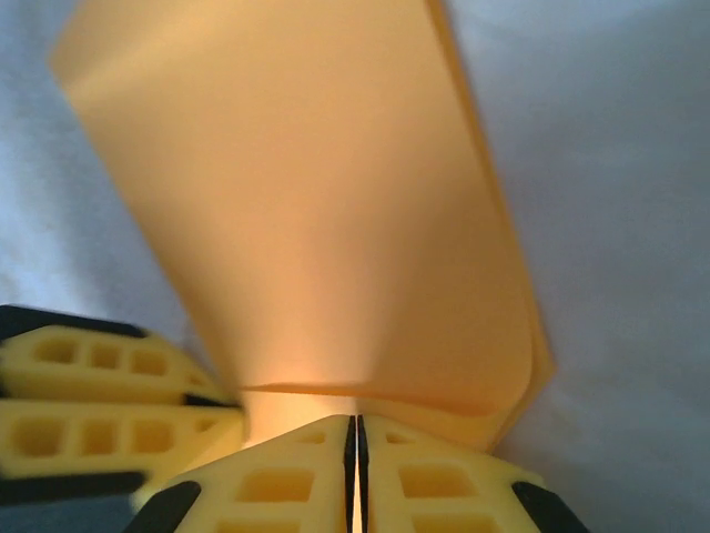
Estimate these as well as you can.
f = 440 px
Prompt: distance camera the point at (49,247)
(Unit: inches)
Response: 7.7

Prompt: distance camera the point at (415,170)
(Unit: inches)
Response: 2.8

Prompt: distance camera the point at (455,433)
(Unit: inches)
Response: 3.3

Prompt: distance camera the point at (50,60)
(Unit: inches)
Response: 5.5

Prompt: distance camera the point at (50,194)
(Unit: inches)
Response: 6.9

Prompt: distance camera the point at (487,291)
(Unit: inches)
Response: 2.8

